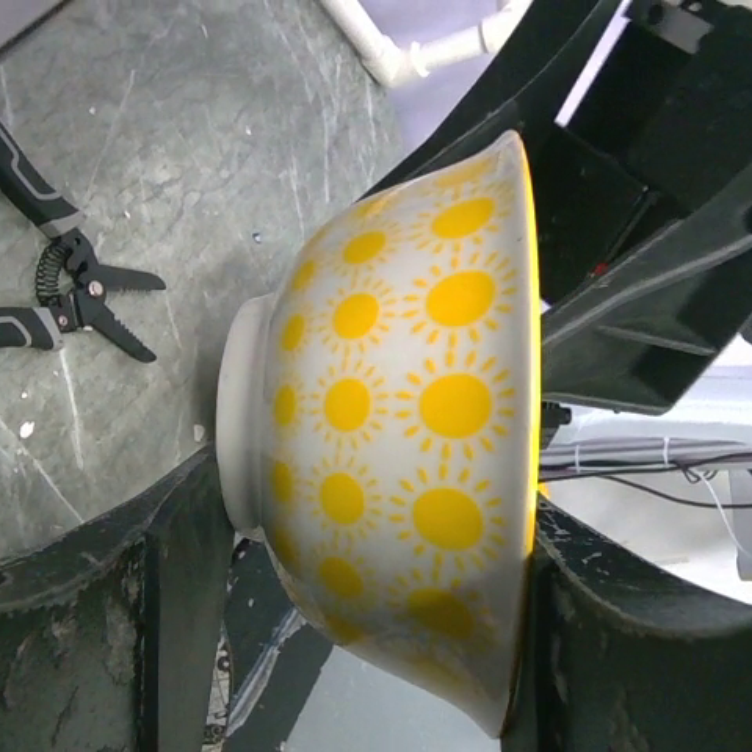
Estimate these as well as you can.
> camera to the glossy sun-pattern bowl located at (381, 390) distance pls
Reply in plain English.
Looks like 10.2 cm.
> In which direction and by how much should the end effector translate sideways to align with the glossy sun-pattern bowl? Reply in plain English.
Should be 0.5 cm right.
